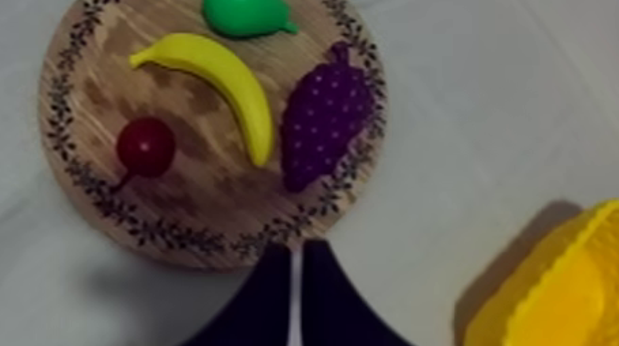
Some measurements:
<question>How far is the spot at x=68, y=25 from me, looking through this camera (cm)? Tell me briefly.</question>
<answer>The camera is 42.1 cm from the spot at x=68, y=25.</answer>
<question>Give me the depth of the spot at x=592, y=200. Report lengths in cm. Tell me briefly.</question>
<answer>Roughly 52.5 cm.</answer>
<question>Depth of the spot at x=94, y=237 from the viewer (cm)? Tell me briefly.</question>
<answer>Close to 39.8 cm.</answer>
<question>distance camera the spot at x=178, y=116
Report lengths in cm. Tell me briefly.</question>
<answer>43.7 cm from the camera.</answer>
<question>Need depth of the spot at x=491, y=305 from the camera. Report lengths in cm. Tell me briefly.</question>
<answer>The depth is 41.6 cm.</answer>
